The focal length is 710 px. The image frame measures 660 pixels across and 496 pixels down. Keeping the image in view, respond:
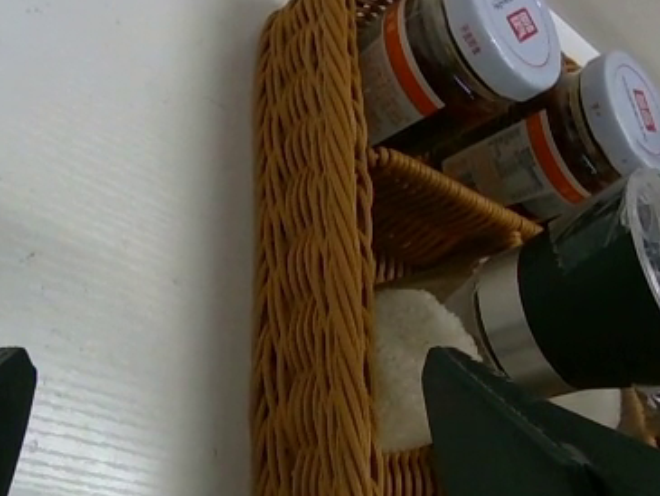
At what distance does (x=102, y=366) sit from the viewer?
0.22 metres

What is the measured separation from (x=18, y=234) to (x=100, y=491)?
86mm

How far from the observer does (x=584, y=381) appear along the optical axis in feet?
0.69

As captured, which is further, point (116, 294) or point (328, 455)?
point (116, 294)

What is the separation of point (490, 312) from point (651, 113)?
0.591 feet

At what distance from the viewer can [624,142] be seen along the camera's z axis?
31.9 centimetres

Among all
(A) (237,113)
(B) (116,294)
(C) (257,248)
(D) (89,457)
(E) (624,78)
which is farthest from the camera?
(E) (624,78)

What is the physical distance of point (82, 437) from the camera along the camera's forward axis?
210 mm

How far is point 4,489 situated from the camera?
4.88 inches

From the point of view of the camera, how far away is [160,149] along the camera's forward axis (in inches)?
10.75

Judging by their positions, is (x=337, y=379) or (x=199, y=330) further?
(x=199, y=330)

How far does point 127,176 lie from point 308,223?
7.0cm

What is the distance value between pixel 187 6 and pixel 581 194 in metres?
0.20

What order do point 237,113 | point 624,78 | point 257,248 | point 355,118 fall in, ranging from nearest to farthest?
point 355,118, point 257,248, point 237,113, point 624,78

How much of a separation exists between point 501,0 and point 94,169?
0.16 meters

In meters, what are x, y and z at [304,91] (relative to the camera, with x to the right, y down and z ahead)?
(-0.011, -0.063, 0.288)

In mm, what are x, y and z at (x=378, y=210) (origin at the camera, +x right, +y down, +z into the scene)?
(20, -15, 299)

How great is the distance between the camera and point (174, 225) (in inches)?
10.44

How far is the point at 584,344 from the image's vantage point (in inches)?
7.88

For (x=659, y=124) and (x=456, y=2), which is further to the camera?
(x=659, y=124)

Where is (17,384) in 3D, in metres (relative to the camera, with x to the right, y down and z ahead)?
(-0.062, 0.027, 0.133)

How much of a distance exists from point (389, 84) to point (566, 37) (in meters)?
0.37

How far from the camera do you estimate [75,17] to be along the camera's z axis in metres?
0.27
